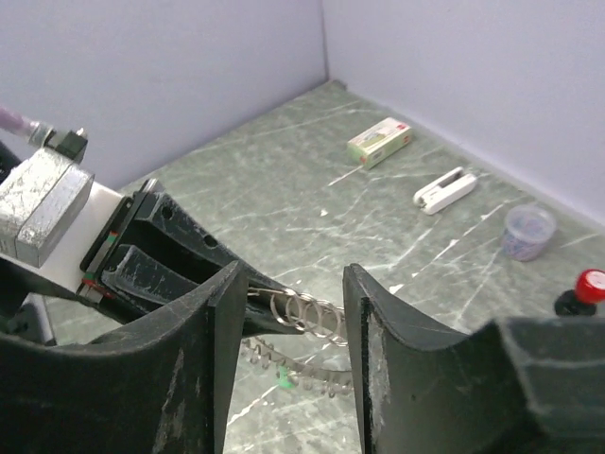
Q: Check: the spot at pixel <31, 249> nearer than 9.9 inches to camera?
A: yes
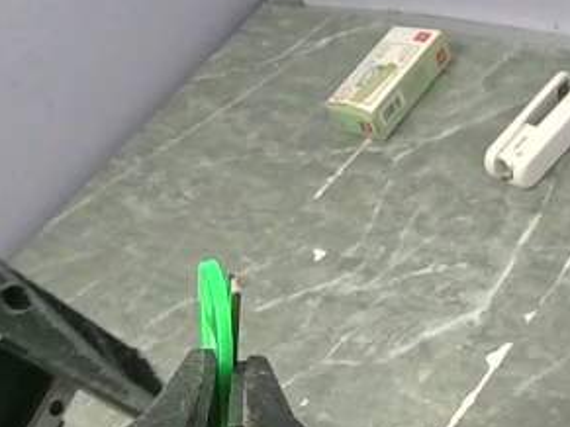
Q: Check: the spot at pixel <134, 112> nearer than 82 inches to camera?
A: yes
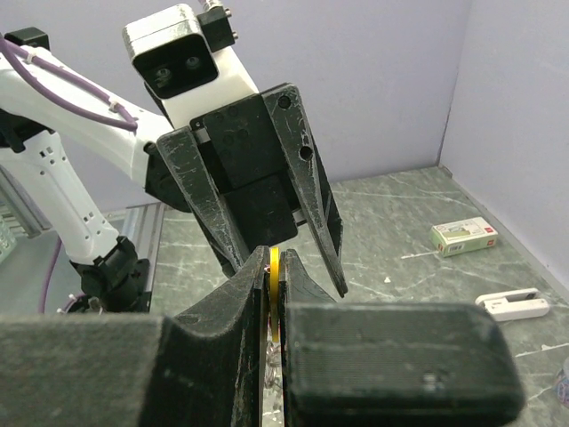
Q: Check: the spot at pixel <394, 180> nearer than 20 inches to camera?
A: no
